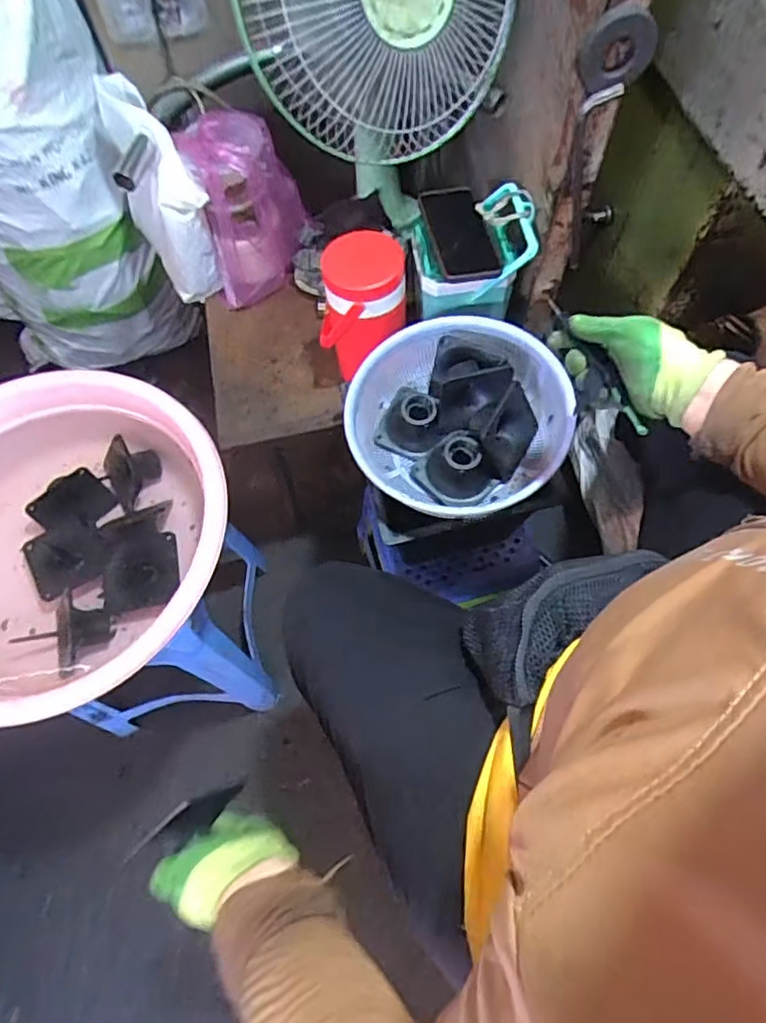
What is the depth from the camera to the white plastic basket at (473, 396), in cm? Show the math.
Opposite edges: (342, 416), (575, 416)
Real span across the line of sight ≈ 28.5 cm
Apparent span = 575 − 342 = 233 px
Focal length ≈ 590 px
Distance = focal length × real span ÷ apparent span = 590 × 28.5 ÷ 233 = 72.2 cm
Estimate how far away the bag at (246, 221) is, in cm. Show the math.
Opposite edges: (215, 109), (276, 292)
Real span across the line of sight ≈ 29.7 cm
Apparent span = √((276 − 215)² + (292 − 109)²) = 193 px
Distance = focal length × real span ÷ apparent span = 590 × 29.7 ÷ 193 = 90.8 cm
